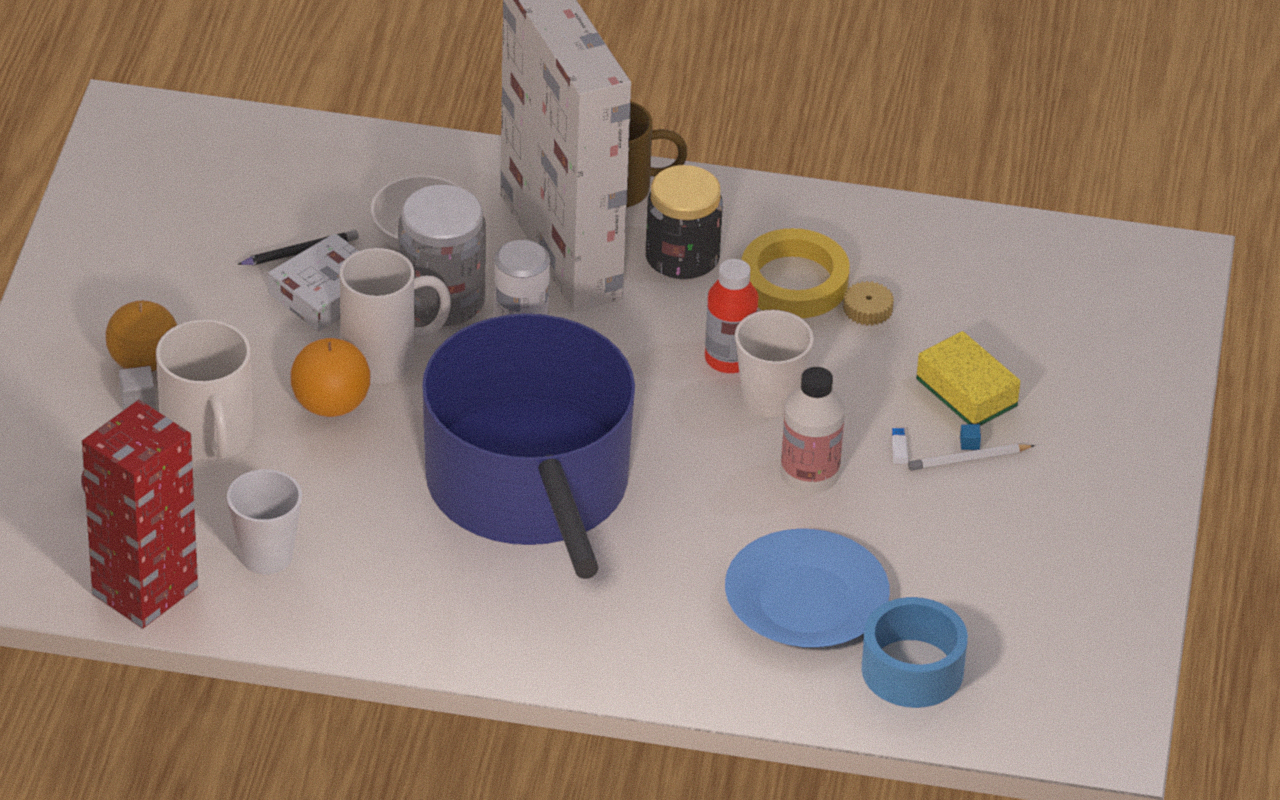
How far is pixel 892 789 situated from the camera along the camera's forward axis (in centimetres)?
524.8

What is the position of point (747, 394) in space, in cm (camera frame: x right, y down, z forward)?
(10.4, -0.5, 465.0)

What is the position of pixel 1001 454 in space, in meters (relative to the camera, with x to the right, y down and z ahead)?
(0.348, 0.052, 4.624)

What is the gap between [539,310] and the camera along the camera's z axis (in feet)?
15.22

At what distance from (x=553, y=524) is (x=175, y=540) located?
0.36 m

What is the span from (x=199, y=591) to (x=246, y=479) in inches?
4.44

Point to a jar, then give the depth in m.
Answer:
[445,250], 4.666 m

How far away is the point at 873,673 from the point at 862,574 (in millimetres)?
138

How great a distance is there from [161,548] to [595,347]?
47.7 cm

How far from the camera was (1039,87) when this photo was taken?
6.12 m

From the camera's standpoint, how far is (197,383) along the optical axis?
4.52 m

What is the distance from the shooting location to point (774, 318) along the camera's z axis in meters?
4.65

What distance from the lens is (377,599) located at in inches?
175.81

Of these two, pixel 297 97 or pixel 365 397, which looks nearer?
pixel 365 397

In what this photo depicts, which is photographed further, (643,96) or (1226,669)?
(643,96)

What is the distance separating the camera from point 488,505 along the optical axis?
4495 mm

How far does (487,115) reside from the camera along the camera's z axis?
6051 millimetres

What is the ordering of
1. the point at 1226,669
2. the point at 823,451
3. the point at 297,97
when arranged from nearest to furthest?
the point at 823,451, the point at 1226,669, the point at 297,97

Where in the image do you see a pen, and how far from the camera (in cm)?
(293, 249), 480.0 cm
